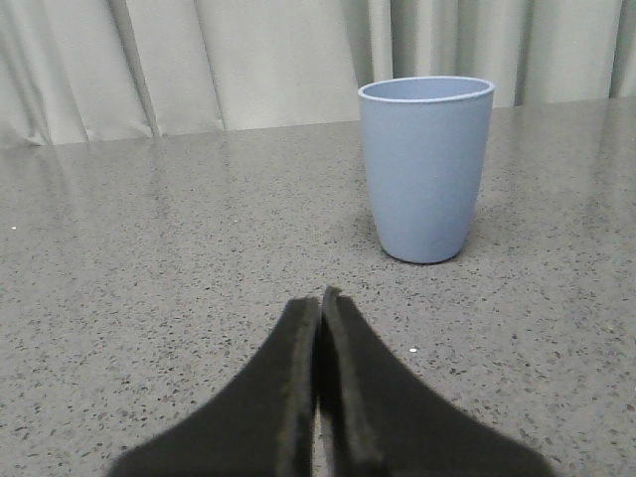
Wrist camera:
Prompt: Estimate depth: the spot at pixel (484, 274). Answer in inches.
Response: 11.4 inches

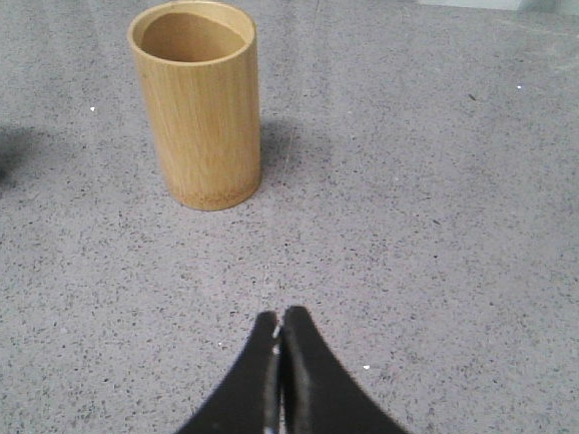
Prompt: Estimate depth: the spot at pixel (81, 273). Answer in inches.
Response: 13.4 inches

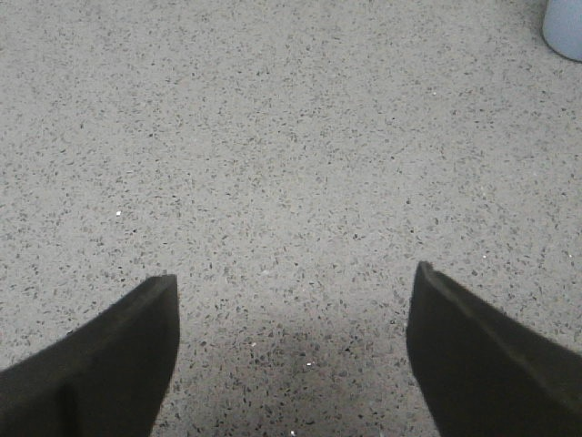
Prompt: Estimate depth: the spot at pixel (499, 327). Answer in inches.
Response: 3.2 inches

